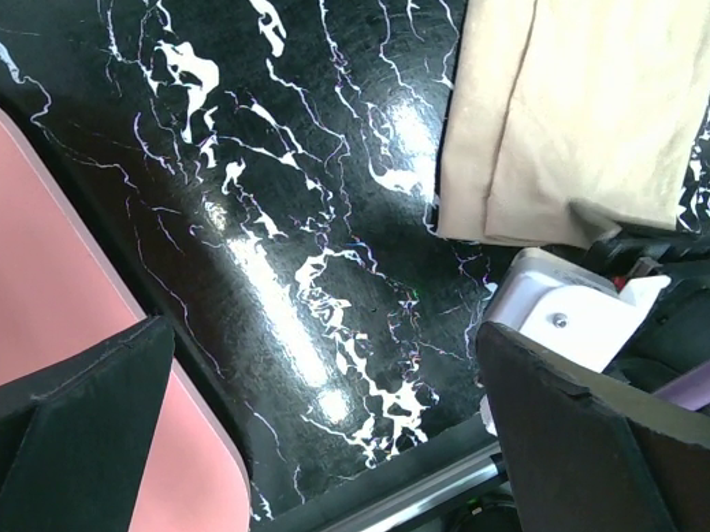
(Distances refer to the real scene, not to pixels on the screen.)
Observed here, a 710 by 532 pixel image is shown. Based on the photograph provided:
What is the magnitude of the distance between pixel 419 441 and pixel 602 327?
21.7cm

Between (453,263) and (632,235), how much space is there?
0.347ft

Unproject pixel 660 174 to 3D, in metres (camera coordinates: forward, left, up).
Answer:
(0.359, -0.201, 0.061)

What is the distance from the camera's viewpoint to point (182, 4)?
300mm

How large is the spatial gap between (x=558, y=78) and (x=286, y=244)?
19.6cm

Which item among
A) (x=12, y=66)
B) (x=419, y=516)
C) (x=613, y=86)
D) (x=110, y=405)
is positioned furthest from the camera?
(x=419, y=516)

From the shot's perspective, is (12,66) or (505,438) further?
(12,66)

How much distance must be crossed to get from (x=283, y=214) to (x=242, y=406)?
0.442 ft

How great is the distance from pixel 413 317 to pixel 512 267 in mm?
153

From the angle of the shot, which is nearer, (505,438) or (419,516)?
(505,438)

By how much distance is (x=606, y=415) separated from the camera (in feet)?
0.28

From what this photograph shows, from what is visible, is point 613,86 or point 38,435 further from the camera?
point 613,86

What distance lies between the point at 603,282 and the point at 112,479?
18.8 centimetres

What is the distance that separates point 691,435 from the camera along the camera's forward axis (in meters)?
0.07

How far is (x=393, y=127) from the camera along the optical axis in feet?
1.08

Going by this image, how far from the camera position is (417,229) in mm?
347

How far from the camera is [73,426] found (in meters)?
0.09

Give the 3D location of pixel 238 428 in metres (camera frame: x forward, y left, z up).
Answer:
(0.362, 0.080, -0.112)

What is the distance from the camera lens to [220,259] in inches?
13.18

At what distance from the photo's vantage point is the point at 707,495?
64mm

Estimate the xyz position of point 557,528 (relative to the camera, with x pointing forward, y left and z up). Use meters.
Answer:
(0.103, -0.039, -0.050)

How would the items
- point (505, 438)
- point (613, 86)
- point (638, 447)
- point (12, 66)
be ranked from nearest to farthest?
point (638, 447), point (505, 438), point (12, 66), point (613, 86)

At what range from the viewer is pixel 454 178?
33.9cm
